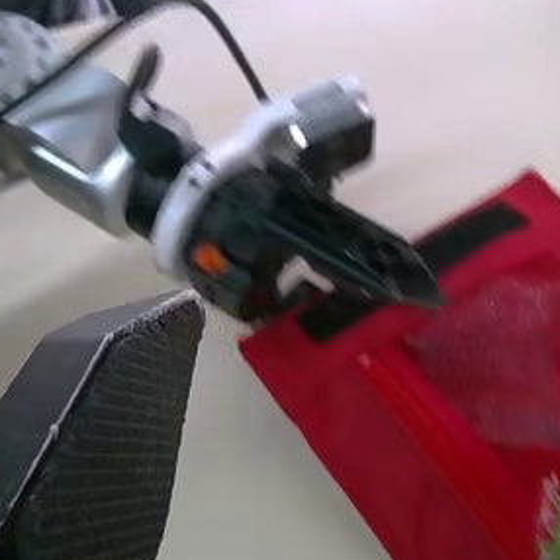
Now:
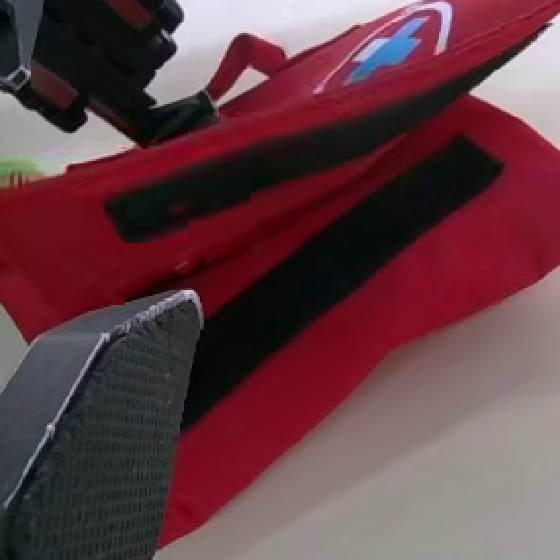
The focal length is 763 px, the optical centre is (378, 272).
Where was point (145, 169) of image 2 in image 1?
moved
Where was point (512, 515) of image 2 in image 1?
out of view
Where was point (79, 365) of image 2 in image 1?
on the gripper
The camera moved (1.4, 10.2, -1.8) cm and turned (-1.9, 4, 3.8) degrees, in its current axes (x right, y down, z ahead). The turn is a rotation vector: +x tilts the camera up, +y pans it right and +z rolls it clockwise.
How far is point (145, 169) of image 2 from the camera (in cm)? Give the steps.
In image 1: it moved, so can't triangulate
Estimated depth ≈ 21.7 cm
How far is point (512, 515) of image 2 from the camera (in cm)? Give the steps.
In image 1: out of view, so can't triangulate
Estimated depth ≈ 20.9 cm
